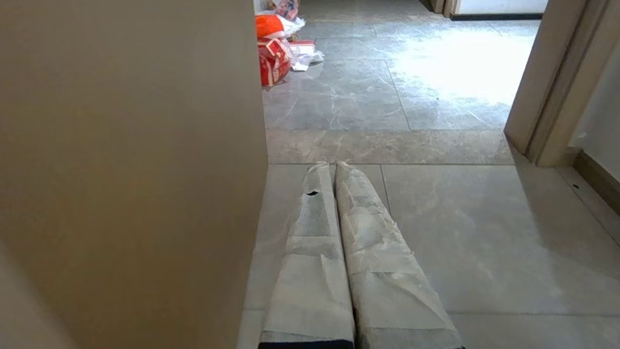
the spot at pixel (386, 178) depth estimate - 1.32 meters.
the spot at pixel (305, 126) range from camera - 1.62 meters.
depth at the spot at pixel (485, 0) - 2.76 meters.
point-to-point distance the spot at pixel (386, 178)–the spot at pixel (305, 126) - 0.46 meters.
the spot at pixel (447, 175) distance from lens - 1.33 meters.
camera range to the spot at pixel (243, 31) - 0.93 meters.
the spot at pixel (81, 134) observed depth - 0.28 meters.
